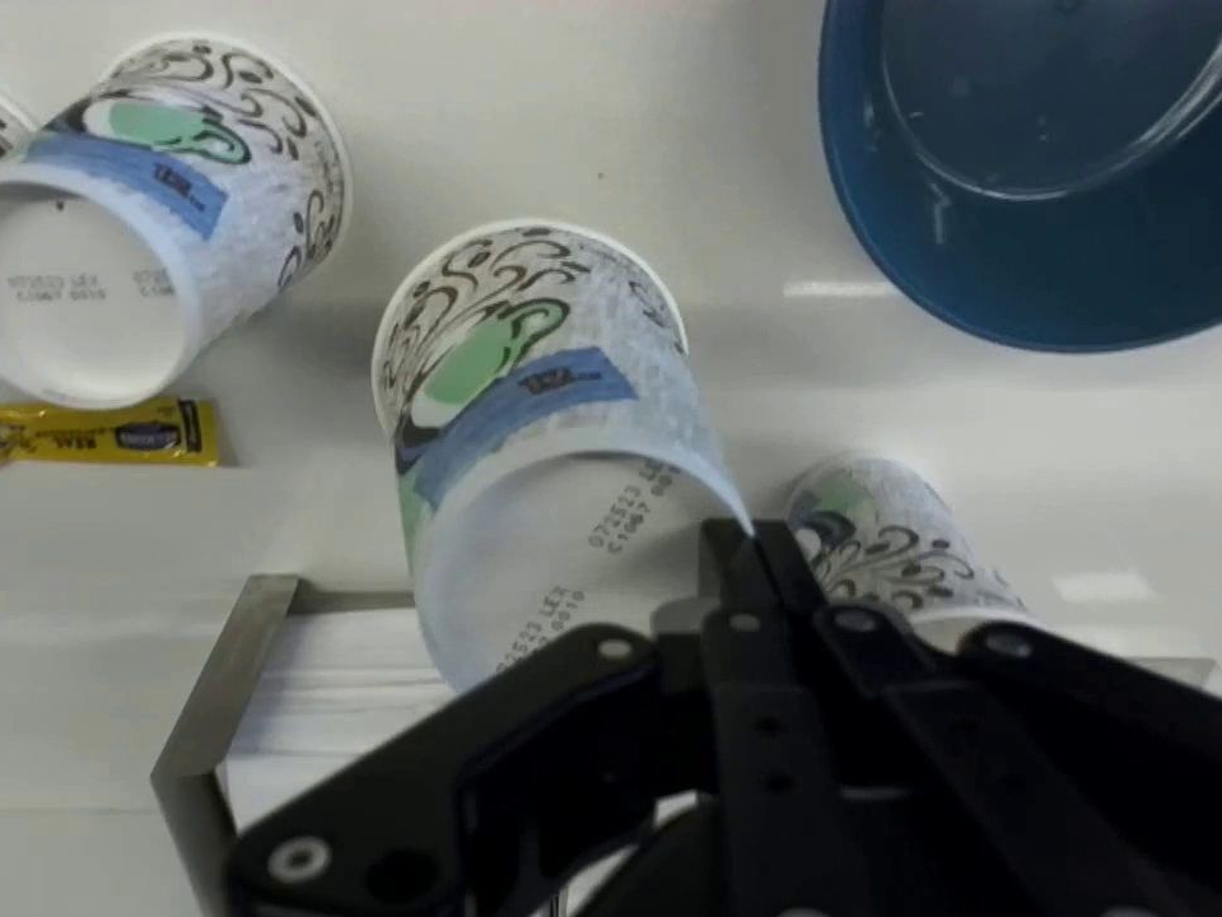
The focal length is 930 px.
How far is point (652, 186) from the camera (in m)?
0.32
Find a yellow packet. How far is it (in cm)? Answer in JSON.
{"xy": [162, 431], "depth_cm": 37.2}
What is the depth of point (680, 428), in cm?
17.8
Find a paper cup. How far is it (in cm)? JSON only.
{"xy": [162, 212], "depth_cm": 21.5}
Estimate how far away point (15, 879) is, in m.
0.55
